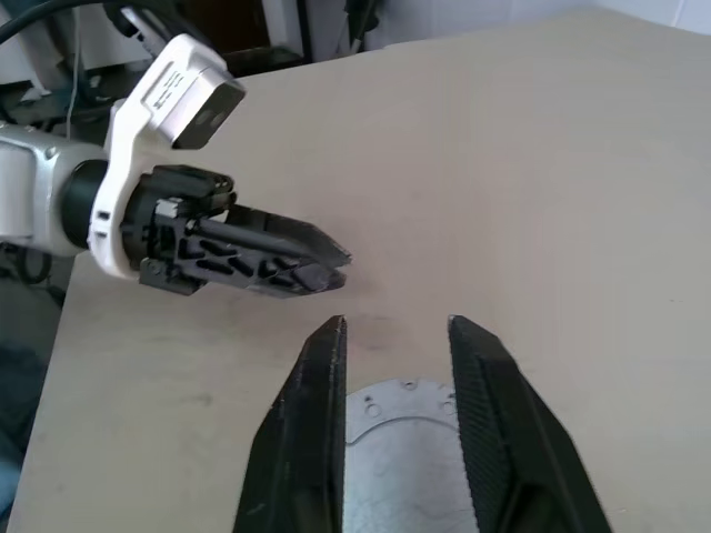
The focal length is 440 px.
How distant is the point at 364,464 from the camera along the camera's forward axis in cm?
14.2

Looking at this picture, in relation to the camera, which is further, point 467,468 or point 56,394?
point 56,394

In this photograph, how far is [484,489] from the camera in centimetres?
7.0

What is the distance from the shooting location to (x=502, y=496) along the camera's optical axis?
2.48 inches

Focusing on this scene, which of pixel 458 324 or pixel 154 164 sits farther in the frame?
pixel 154 164

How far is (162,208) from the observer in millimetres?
191

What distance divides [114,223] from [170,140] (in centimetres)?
4.4

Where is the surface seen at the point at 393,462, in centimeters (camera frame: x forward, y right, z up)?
(13.9, 1.4, -6.3)

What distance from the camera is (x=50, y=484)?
19.4 cm

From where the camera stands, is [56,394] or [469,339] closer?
[469,339]

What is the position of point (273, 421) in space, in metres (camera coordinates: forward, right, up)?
(0.070, -0.012, -0.025)

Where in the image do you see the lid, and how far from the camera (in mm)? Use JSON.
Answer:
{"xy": [400, 445], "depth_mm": 139}

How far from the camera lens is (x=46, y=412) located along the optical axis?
22.4cm

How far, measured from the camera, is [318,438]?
64mm

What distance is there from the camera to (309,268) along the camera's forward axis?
204mm

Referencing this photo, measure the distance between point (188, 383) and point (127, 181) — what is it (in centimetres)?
10.5

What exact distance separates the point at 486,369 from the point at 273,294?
0.496 feet

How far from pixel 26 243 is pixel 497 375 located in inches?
9.34
